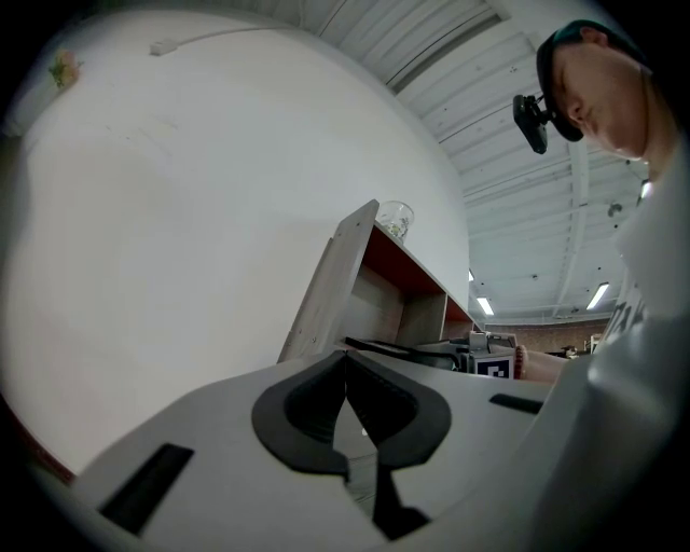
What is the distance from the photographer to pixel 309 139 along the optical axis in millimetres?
371

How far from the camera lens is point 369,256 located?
1.217ft

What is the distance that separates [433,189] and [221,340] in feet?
3.53

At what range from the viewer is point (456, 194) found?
1.05m

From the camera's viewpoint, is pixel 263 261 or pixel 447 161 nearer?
pixel 263 261

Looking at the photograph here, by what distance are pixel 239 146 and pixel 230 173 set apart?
81mm

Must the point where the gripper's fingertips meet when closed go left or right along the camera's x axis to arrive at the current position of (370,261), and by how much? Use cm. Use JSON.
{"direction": "right", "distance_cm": 5.4}

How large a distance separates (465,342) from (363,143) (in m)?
0.66

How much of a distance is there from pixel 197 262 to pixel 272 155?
0.28 meters

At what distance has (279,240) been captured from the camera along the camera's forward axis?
306 mm

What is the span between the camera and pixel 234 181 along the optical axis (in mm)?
263

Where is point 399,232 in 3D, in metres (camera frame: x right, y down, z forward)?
(0.119, -0.093, 0.341)

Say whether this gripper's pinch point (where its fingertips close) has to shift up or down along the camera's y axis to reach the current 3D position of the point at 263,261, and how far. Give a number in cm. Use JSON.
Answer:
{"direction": "up", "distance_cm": 7.8}

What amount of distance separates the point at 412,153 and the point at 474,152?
1.08 metres

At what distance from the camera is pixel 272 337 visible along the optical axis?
27.4cm

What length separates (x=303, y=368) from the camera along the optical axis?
0.08 metres

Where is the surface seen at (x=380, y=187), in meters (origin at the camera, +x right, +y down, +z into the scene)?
(0.118, -0.296, 0.504)

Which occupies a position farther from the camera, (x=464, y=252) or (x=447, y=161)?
(x=447, y=161)

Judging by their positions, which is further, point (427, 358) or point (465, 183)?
point (465, 183)

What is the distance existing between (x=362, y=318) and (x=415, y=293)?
0.647 feet

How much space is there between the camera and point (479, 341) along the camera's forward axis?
20.4cm

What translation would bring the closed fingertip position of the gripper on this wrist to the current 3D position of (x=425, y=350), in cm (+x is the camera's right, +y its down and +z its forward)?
(14.1, 8.8, 15.7)

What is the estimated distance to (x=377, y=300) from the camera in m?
0.43

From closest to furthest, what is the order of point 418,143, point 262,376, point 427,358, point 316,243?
point 262,376 → point 427,358 → point 316,243 → point 418,143

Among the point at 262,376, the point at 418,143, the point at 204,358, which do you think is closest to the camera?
the point at 262,376

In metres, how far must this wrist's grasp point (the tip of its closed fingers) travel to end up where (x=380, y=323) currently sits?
0.34

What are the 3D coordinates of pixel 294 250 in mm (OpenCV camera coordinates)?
(-102, -49, 322)
